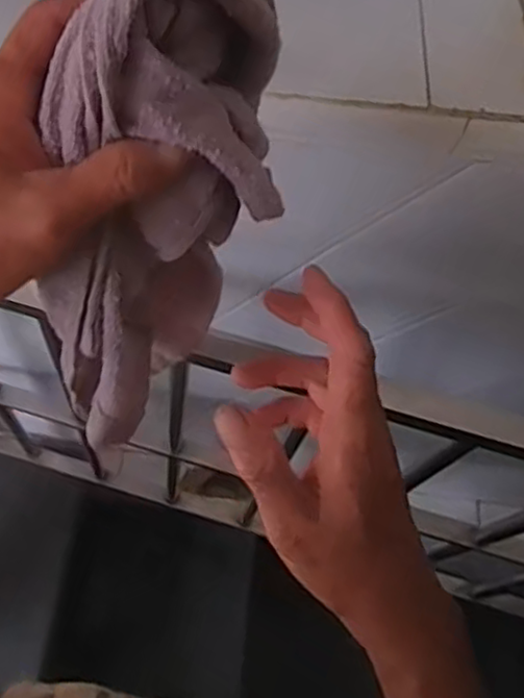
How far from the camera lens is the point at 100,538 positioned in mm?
1387

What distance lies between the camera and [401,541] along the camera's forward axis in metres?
0.346

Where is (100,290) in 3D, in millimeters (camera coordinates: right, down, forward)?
(-67, -26, 275)

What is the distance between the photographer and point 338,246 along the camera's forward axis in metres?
0.578

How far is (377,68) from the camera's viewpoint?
18.64 inches

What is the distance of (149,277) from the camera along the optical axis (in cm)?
29.0

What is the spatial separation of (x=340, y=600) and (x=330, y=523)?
35mm

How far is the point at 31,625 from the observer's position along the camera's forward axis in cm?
116.3

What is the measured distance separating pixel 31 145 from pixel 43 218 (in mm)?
32

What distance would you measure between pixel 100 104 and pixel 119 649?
4.277ft

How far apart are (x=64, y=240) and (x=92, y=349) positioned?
0.208 feet

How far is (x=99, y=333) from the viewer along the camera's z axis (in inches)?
11.23

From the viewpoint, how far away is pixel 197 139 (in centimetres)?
24.1

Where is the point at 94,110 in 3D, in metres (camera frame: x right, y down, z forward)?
(-0.060, -0.084, 0.226)

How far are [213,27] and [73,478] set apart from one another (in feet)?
3.441

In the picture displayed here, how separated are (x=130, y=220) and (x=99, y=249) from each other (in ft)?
0.056

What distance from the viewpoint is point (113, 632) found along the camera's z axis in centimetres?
136.5

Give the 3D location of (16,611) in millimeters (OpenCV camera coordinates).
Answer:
(-401, 399, 1164)
